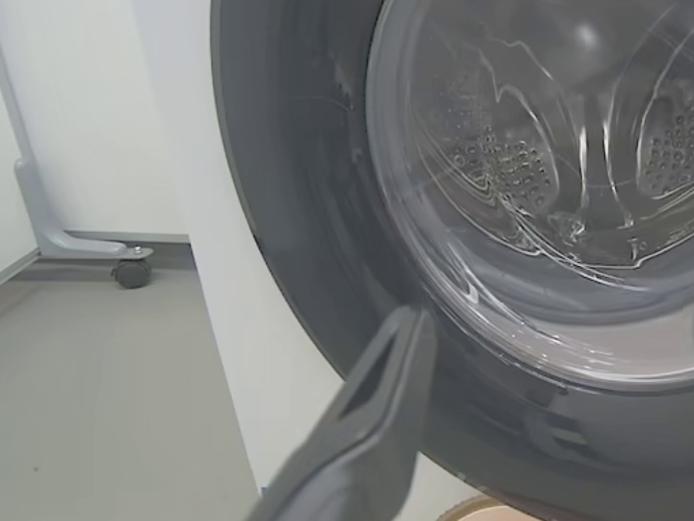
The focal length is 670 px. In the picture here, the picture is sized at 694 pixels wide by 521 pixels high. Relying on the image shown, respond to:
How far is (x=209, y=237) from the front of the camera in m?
0.467

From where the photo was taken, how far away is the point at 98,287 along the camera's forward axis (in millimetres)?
1088

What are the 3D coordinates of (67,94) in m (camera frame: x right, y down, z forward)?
(-0.362, -0.224, 1.029)

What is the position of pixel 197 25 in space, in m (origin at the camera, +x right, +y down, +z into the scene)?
(-0.079, -0.130, 0.402)

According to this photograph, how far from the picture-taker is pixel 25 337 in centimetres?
98.1

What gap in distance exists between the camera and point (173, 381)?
2.923 ft

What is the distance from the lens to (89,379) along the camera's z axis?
902 millimetres

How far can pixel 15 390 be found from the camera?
89.1 centimetres

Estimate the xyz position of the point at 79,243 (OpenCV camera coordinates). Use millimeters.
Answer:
(-373, -26, 1117)

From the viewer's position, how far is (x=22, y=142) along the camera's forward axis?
1.080 metres

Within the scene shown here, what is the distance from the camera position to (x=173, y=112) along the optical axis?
430mm

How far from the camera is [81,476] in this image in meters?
0.767
